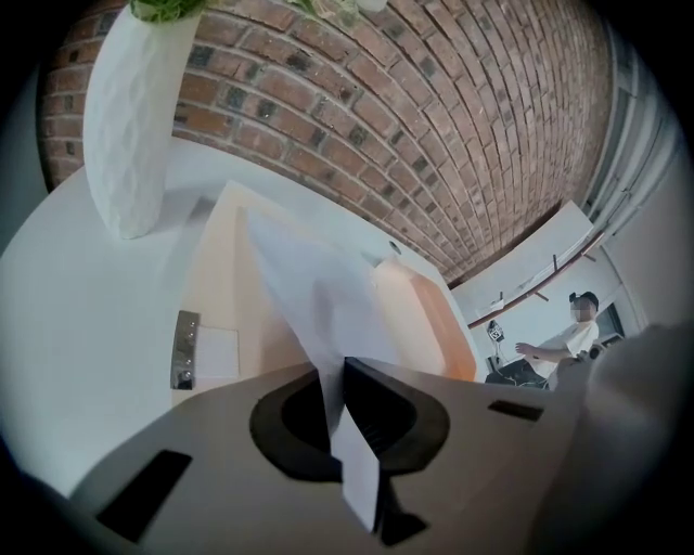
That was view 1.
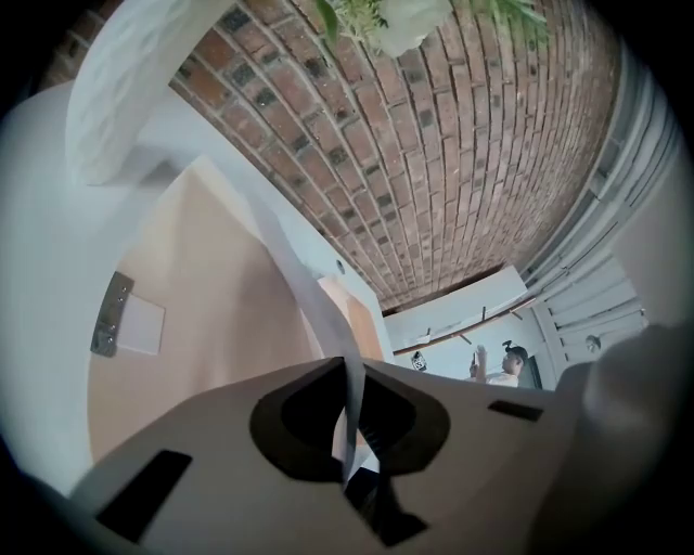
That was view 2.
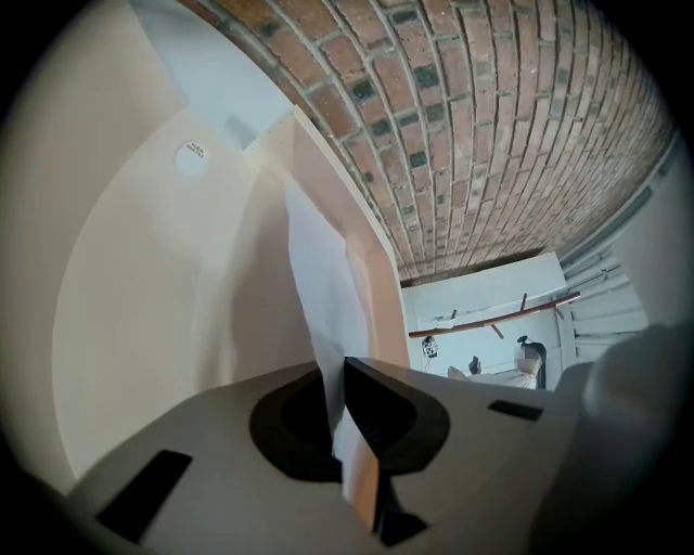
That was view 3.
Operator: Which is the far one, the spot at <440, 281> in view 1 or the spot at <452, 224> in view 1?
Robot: Of the two, the spot at <440, 281> in view 1 and the spot at <452, 224> in view 1, the farther is the spot at <440, 281> in view 1.
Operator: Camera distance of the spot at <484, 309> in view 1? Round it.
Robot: The distance from the camera to the spot at <484, 309> in view 1 comes out to 103 cm.
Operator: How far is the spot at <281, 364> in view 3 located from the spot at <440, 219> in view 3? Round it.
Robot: The spot at <281, 364> in view 3 and the spot at <440, 219> in view 3 sit about 66 cm from each other.
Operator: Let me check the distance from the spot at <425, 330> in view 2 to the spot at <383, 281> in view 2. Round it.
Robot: The spot at <383, 281> in view 2 lies at a distance from the spot at <425, 330> in view 2 of about 70 cm.
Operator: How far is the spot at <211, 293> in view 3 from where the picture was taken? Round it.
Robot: By my estimate, the spot at <211, 293> in view 3 is 7 cm from the camera.
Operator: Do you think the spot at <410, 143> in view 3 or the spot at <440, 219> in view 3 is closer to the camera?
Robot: Of the spot at <410, 143> in view 3 and the spot at <440, 219> in view 3, nearest the camera position is the spot at <410, 143> in view 3.
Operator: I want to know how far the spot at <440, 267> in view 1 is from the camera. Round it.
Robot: The range from the camera to the spot at <440, 267> in view 1 is 96 cm.
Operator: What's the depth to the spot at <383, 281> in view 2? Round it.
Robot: The camera is separated from the spot at <383, 281> in view 2 by 95 cm.
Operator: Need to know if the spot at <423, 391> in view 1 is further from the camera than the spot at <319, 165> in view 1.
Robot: no
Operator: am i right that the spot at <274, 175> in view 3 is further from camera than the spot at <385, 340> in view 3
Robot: no
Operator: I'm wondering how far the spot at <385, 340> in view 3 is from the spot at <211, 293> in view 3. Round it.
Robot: Going straight from the spot at <211, 293> in view 3 to the spot at <385, 340> in view 3 covers 17 cm.
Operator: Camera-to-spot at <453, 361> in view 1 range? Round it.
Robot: By my estimate, the spot at <453, 361> in view 1 is 32 cm from the camera.
